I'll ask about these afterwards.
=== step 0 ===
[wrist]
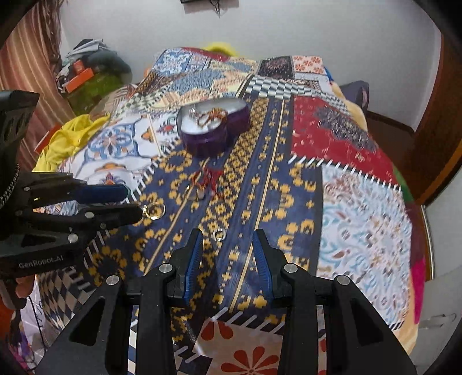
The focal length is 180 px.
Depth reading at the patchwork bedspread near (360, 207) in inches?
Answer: It's 4.9in away.
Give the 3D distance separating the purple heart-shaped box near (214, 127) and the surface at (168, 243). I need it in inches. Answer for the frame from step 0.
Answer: Around 4.8in, point to point.
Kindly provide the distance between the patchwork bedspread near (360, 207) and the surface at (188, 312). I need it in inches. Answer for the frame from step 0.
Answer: Looks like 6.4in.
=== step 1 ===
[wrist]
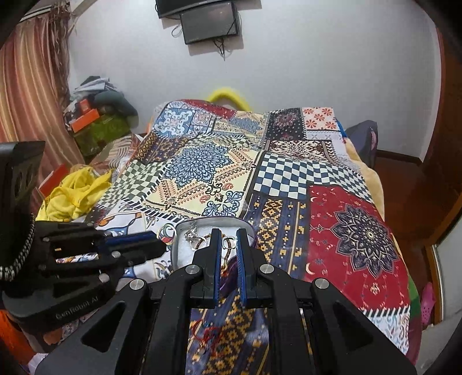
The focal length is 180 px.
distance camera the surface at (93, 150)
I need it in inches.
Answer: Its depth is about 51.6in.
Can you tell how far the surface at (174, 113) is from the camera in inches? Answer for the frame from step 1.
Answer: Roughly 22.9in.
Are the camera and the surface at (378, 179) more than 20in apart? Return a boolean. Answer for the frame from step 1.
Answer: False
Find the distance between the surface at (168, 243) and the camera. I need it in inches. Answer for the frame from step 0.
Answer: 5.4in, roughly.
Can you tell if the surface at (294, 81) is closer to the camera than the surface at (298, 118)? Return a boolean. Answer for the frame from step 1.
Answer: False
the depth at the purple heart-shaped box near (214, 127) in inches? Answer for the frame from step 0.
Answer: Approximately 7.1in.
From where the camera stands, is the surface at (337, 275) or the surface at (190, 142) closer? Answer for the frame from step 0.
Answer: Closer: the surface at (337, 275)
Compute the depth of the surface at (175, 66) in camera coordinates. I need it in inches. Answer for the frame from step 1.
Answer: Depth: 43.7in.
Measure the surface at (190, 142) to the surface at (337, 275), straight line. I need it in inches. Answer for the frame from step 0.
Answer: Around 7.3in.
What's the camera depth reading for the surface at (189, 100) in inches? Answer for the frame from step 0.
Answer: Approximately 11.3in.
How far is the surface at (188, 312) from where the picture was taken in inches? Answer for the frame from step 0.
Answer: 3.9in from the camera.
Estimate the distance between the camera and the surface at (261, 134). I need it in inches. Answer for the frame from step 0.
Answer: It's roughly 8.3in from the lens.
